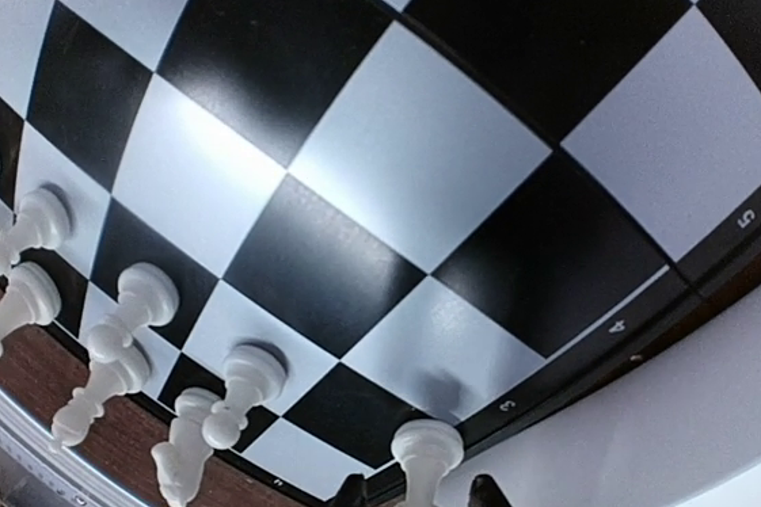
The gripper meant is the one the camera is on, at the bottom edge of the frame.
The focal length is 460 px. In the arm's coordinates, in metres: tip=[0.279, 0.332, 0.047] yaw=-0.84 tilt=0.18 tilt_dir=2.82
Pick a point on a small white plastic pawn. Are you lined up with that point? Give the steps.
Small white plastic pawn: at (41, 227)
Spot straight below the gripper: (418, 497)
Gap right in the image ≈ -0.089 m
Gap up in the image ≈ 0.060 m
Image right, in the arm's axes = (cos(yaw), sin(yaw)) = (cos(-0.84), sin(-0.84)) = (0.667, -0.745)
Image up, in the arm's axes = (-sin(yaw), cos(yaw)) = (0.745, 0.667)
Move = gap right × image right + gap up × image up = -0.089 × (0.667, -0.745) + 0.060 × (0.745, 0.667) = (-0.015, 0.106) m
New position = tip + move = (0.279, 0.332) + (-0.015, 0.106) = (0.264, 0.438) m
Distance to move = √((-0.015)² + 0.106²) = 0.107 m
Lined up (within 0.02 m)? 0.107 ≥ 0.02, so no
